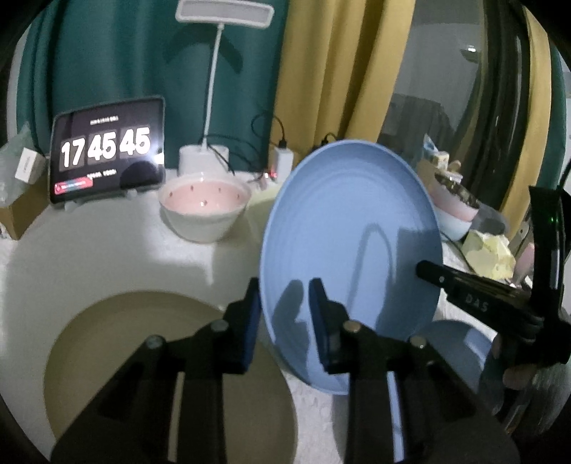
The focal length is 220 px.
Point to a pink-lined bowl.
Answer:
(204,209)

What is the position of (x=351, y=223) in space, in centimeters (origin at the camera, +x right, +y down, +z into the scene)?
(5.5, -0.6, 17.4)

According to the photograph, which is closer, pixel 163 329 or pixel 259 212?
pixel 163 329

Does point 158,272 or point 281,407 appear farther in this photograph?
point 158,272

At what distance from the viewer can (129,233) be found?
0.793 ft

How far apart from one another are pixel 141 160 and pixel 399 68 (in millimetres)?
545

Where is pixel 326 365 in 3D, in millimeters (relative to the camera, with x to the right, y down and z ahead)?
(15, 47, 65)

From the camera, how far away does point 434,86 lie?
65.3cm

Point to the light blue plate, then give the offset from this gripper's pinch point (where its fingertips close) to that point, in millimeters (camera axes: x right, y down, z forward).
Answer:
(352, 250), offset (55, -19, 41)

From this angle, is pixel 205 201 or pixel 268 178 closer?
pixel 205 201

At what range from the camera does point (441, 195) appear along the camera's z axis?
12.15 inches

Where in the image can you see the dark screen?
(107, 146)

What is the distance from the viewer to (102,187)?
10.93 inches

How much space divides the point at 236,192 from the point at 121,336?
0.759 ft

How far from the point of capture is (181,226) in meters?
0.226

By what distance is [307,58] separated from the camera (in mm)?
304

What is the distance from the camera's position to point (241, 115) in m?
0.404

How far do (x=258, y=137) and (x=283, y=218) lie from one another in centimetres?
35.5

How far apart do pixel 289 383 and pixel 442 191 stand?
1.211 feet

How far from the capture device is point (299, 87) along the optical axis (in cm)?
34.7
